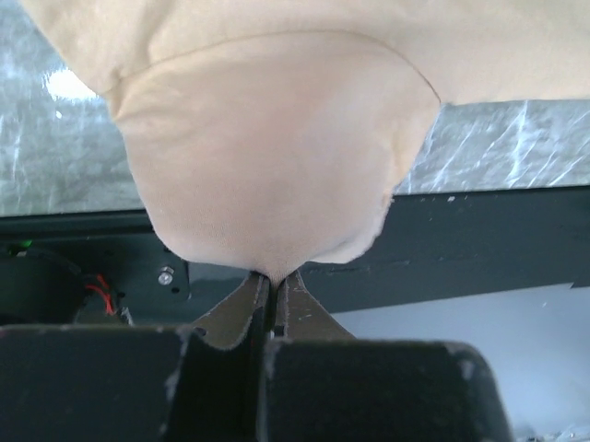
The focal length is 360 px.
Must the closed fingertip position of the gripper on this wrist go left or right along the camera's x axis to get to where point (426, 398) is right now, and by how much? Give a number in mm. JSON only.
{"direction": "right", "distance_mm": 17}

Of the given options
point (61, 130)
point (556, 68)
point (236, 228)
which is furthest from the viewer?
point (556, 68)

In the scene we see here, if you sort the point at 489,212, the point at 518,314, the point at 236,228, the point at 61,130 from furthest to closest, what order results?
the point at 518,314 > the point at 489,212 > the point at 61,130 > the point at 236,228

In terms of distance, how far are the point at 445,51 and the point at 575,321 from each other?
40.1 centimetres

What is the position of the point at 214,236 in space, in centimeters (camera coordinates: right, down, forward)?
(-3.5, 0.6, 15.8)

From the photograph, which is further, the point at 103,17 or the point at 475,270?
the point at 475,270

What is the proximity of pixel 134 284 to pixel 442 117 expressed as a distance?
0.841 ft

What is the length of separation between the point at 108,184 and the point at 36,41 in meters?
0.09

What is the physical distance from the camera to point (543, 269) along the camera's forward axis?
0.36 metres

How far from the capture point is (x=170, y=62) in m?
0.20

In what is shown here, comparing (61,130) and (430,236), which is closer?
(61,130)

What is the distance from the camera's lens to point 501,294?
0.37 meters

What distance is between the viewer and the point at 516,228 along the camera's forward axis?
322 mm

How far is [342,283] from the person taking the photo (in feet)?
1.04

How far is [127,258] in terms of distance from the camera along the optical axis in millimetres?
260

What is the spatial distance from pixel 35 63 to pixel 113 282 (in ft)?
0.50

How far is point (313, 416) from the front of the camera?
29 mm

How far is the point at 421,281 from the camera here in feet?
1.10

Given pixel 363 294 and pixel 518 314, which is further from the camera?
pixel 518 314

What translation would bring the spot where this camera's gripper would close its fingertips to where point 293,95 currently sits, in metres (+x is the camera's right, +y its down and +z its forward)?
(0.006, -0.091, 0.056)

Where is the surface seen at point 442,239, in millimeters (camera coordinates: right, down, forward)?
(130, 14, 312)

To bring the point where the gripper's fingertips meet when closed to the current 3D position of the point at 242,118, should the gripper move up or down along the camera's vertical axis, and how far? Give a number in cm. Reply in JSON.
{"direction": "up", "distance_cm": 7.8}

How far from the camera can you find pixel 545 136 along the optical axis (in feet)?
0.90

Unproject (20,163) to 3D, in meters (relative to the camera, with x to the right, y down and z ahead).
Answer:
(-0.165, -0.036, 0.216)

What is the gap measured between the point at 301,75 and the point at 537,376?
526mm

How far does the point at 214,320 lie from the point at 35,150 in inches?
7.88

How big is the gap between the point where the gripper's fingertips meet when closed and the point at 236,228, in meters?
0.03
